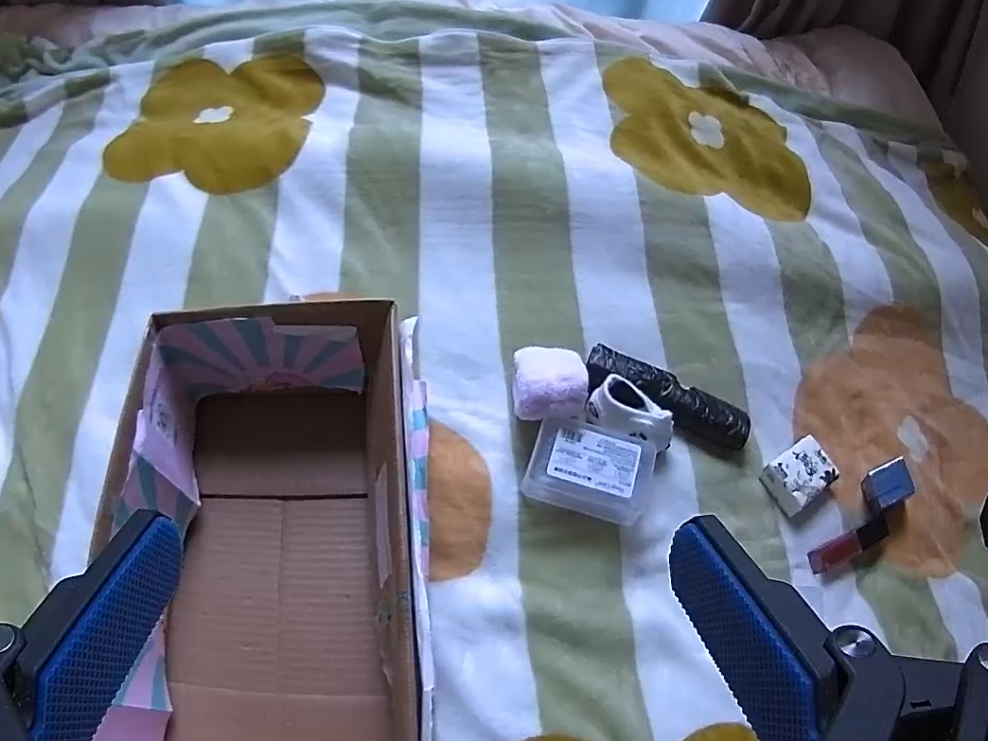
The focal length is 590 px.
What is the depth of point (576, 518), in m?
0.39
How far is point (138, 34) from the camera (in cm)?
69.0
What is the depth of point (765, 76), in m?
0.66
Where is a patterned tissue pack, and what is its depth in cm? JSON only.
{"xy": [798, 476], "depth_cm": 38.2}
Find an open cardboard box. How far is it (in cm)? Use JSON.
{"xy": [287, 588], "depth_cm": 35.0}
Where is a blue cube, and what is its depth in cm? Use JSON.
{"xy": [888, 484], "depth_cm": 36.0}
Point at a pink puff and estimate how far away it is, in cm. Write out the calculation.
Pixel: (550, 381)
Opposite edges: (512, 384), (587, 384)
Size in pixels = 587 - 512 = 75 px
True size: about 5.2 cm
Distance = focal length * true size / size in pixels = 590 * 5.2 / 75 = 40.9 cm
